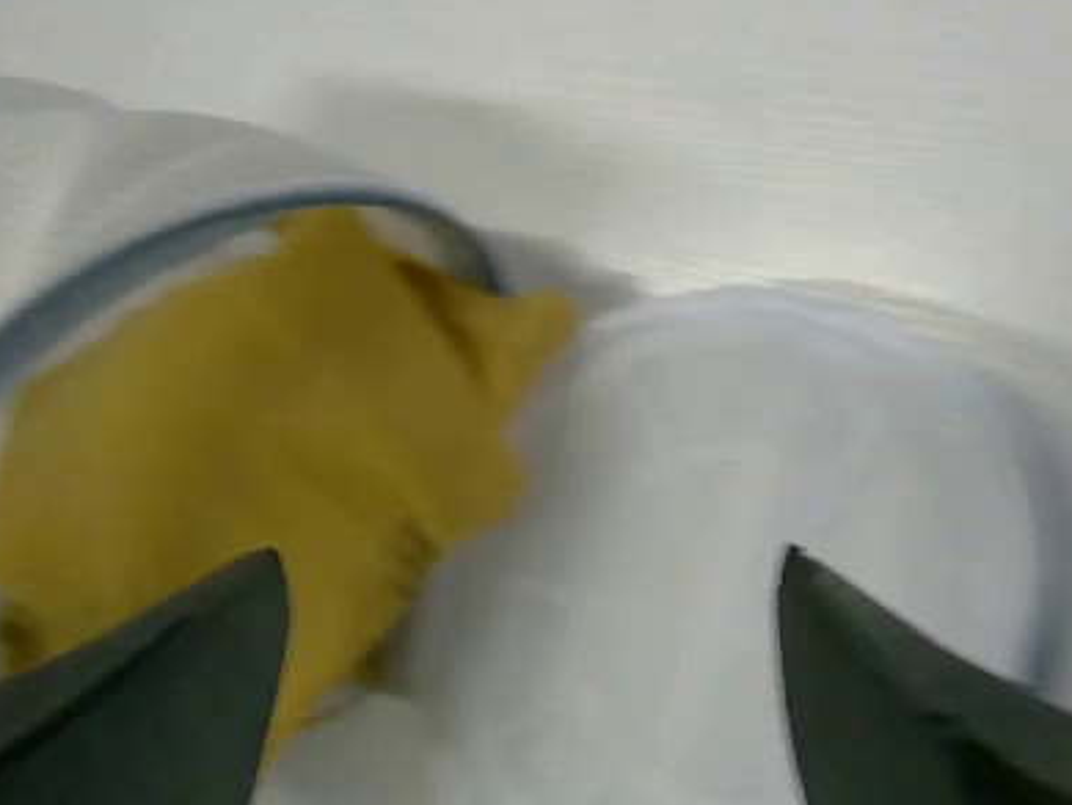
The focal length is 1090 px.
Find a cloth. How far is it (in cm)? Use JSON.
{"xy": [307, 403], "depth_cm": 24.3}
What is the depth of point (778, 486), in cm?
26.1
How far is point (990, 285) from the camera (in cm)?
24.2
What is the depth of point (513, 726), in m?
0.290
